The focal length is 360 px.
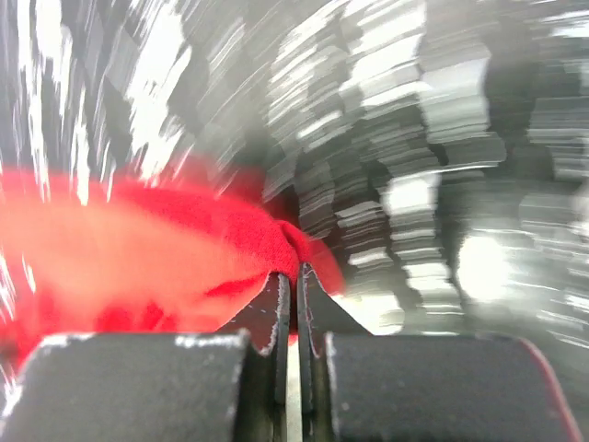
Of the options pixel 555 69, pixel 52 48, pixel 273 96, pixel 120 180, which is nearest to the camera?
pixel 555 69

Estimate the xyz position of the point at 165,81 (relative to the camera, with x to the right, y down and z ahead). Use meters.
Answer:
(-0.118, -0.127, 0.317)

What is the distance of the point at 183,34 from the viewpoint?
0.31 meters

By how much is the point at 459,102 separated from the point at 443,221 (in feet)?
0.25

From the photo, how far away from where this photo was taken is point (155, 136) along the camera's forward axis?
324 millimetres

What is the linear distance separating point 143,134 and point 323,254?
0.664ft

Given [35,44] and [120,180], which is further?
[35,44]

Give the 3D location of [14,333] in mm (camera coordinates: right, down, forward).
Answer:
(-250, 96, 314)

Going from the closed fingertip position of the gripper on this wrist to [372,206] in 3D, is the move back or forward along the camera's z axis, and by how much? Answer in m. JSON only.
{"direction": "forward", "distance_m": 0.106}

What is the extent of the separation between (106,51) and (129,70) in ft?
0.12

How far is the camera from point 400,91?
0.24 meters

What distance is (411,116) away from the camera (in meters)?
0.24

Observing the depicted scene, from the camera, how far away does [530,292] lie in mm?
220

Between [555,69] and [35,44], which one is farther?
[35,44]

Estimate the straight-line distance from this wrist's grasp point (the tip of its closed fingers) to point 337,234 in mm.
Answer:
121

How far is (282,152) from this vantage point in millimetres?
278

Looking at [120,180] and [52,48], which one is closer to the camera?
[120,180]

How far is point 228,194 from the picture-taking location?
29.9 cm

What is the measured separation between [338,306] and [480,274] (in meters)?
0.17

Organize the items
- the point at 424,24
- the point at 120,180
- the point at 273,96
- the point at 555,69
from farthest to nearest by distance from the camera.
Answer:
the point at 120,180 > the point at 273,96 > the point at 424,24 > the point at 555,69

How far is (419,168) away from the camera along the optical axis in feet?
0.79

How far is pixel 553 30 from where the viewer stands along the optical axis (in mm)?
209

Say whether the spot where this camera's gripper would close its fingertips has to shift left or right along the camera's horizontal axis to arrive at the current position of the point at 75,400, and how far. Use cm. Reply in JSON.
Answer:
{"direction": "left", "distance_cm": 1.7}

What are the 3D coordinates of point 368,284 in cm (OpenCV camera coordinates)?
(5.0, 4.2, 25.9)

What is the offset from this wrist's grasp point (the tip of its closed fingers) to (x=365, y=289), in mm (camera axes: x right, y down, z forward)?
(50, 27, 110)

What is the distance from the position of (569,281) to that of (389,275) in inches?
4.16

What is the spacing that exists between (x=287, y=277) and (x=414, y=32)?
0.20 m
